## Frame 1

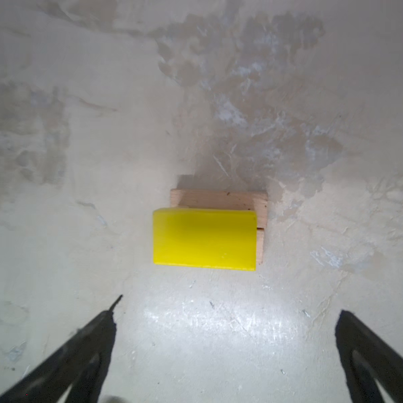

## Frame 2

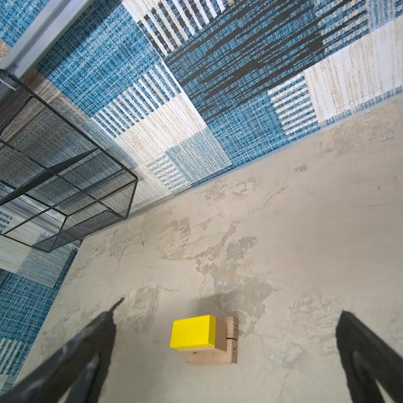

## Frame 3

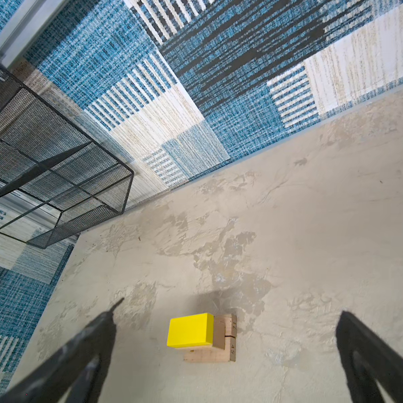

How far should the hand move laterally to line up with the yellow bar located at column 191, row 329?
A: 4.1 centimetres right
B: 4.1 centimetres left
B

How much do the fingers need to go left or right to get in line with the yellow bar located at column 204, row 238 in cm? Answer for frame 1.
1.1 centimetres left

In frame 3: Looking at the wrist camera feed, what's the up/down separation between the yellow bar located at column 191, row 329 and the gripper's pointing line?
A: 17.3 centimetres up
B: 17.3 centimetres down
B

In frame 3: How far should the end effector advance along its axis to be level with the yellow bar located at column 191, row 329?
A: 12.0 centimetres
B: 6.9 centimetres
A

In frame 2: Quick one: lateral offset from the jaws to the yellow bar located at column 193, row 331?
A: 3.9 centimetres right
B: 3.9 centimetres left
B

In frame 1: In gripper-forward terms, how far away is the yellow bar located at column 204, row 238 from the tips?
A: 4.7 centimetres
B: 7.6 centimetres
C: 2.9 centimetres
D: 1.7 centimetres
A

